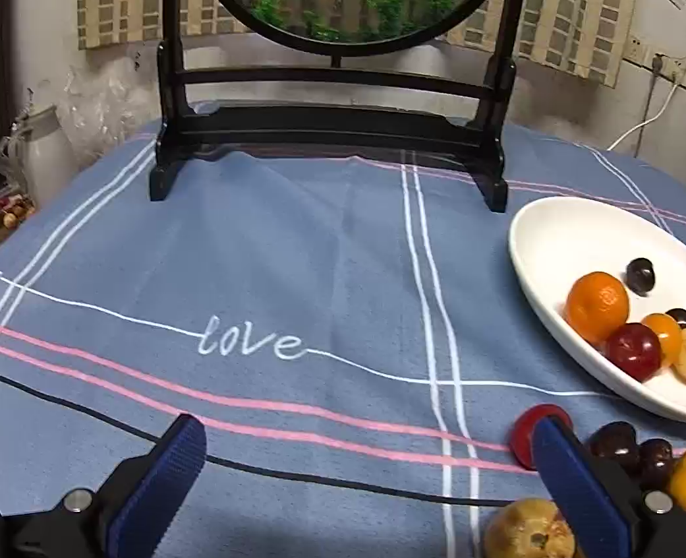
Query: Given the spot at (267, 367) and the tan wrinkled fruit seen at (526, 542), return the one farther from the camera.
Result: the spot at (267, 367)
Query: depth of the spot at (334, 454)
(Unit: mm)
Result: 173 mm
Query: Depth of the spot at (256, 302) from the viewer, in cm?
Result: 24.9 cm
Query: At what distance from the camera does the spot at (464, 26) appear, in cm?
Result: 76.8 cm
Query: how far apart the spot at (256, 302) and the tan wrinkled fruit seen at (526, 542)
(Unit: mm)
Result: 199 mm
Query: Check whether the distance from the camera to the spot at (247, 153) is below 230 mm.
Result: no
